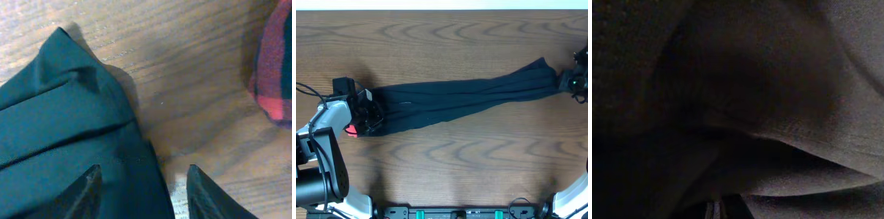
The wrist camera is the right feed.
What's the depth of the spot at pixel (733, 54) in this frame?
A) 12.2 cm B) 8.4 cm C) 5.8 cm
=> B)
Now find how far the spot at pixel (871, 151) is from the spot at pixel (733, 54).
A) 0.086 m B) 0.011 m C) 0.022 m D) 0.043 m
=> A)
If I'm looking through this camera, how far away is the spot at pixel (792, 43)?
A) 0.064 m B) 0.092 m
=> B)
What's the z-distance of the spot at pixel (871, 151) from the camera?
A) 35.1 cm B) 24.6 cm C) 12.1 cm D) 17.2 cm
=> C)
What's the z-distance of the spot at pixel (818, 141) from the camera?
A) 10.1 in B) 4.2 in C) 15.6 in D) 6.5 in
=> B)
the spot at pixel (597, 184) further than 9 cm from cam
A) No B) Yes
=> A)
